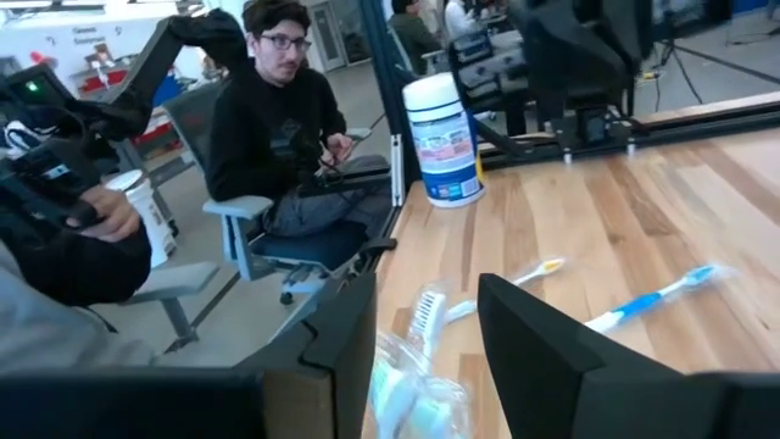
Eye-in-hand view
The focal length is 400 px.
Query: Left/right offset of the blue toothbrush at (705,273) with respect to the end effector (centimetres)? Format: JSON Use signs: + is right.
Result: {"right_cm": 31.8}
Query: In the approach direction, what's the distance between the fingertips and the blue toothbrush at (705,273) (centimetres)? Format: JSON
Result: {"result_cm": 26.9}
